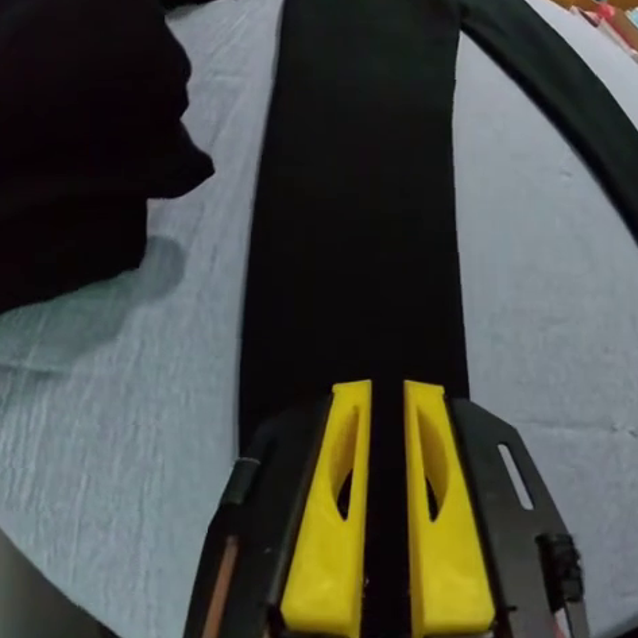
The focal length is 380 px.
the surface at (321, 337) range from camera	26.0 cm
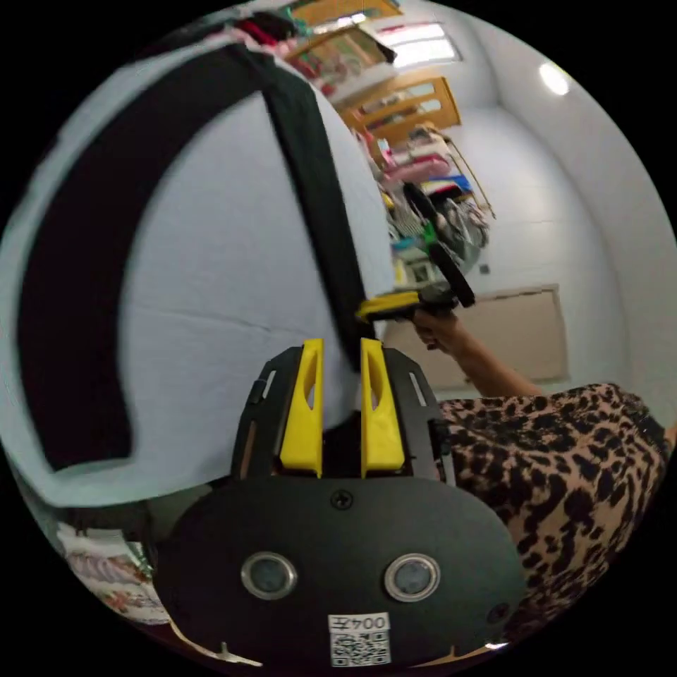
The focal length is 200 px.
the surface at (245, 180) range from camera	23.1 cm
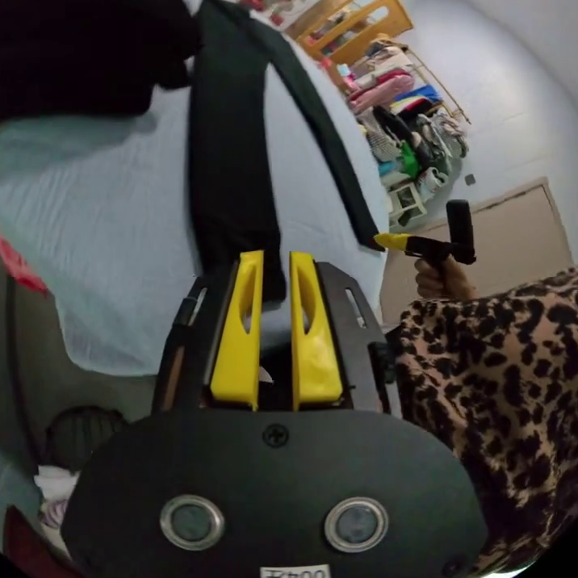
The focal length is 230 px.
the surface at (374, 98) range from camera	204.3 cm
